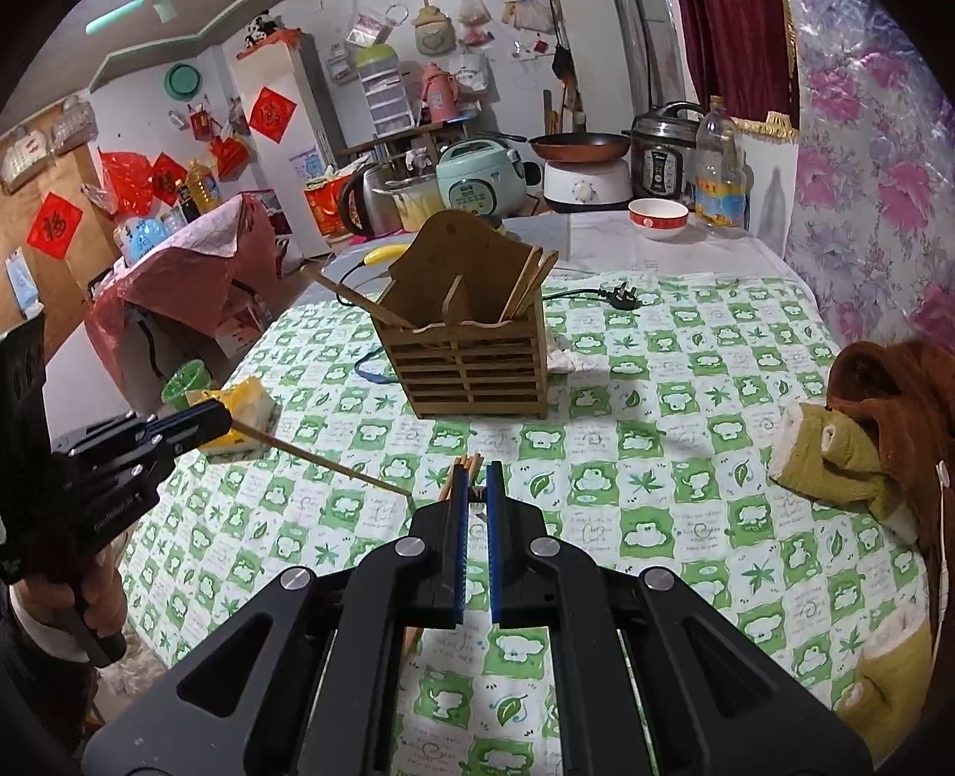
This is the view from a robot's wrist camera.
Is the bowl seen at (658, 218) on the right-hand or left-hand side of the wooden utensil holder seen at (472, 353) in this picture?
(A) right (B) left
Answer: (A) right
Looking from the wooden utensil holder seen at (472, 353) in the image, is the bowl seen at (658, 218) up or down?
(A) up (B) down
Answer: (A) up
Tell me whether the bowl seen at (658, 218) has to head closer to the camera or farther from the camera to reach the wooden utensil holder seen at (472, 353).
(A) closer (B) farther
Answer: (A) closer
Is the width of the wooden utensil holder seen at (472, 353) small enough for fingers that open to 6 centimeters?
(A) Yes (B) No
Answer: (B) No
